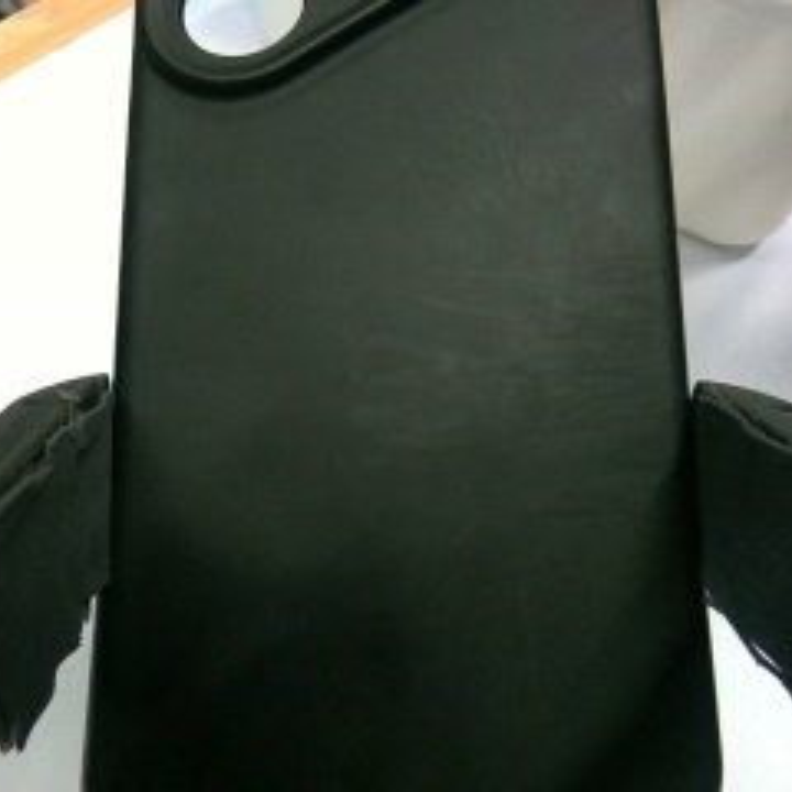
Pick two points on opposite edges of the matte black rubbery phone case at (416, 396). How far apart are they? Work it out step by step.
Physical size ≈ 7.8 cm
Opposite edges: (117, 396), (684, 396)
Size in the image = 684 - 117 = 567 px
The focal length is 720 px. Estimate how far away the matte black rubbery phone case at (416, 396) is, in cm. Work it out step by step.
Depth = focal length × physical size / size in the image = 720 × 7.8 / 567 = 9.9 cm
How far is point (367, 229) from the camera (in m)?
0.10
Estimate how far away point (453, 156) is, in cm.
10.6
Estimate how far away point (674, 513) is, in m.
0.09
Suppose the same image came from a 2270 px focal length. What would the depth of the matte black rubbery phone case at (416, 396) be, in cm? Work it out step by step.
Depth = focal length × physical size / size in the image = 2270 × 7.8 / 567 = 31.2 cm
